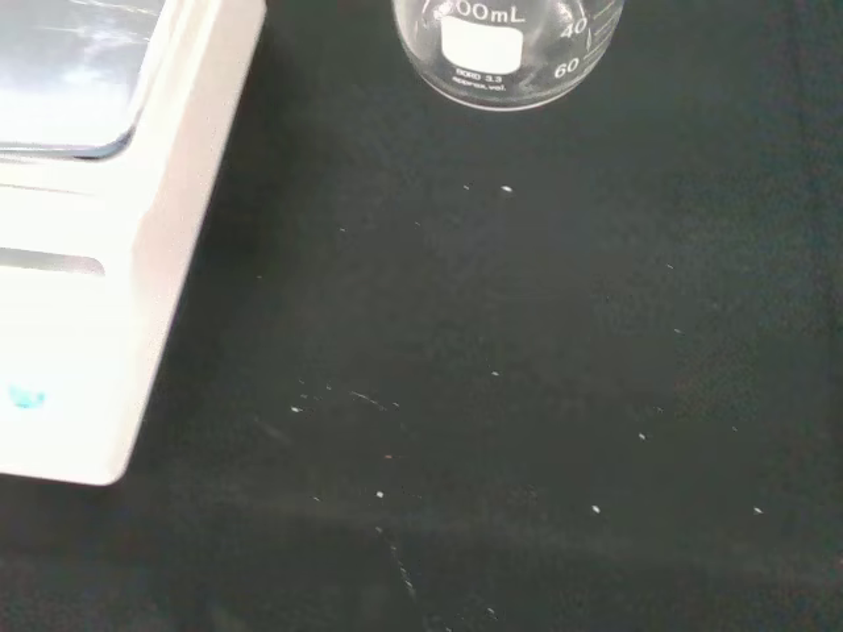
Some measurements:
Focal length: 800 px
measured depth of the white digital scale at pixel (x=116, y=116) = 26 centimeters.
